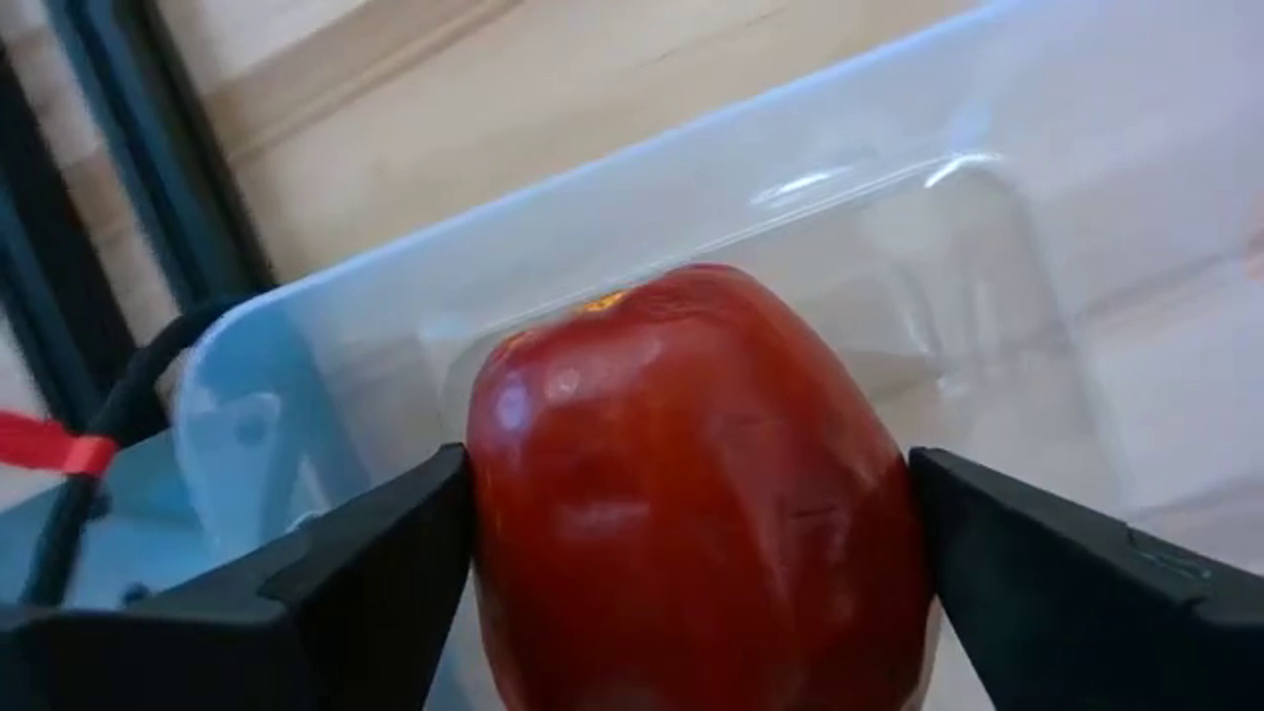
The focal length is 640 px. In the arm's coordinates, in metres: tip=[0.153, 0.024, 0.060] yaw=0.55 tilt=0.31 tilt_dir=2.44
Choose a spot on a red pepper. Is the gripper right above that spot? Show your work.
Red pepper: pixel (704, 569)
Going straight down, the gripper lands at: (696, 474)
Gap right in the picture ≈ 0.002 m
Gap up in the picture ≈ -0.007 m
Picture right, in the arm's axes = (cos(yaw), sin(yaw)) = (cos(0.55), sin(0.55)) = (0.853, 0.523)
Picture up, in the arm's axes = (-sin(yaw), cos(yaw)) = (-0.523, 0.853)
Move = gap right × picture right + gap up × picture up = 0.002 × (0.853, 0.523) + (-0.007) × (-0.523, 0.853) = (0.005, -0.005) m
Goal = tip + move = (0.153, 0.024) + (0.005, -0.005) = (0.158, 0.019) m
Distance to move = √(0.005² + (-0.005)²) = 0.007 m
Lined up (within 0.02 m)? 0.007 < 0.02, so yes
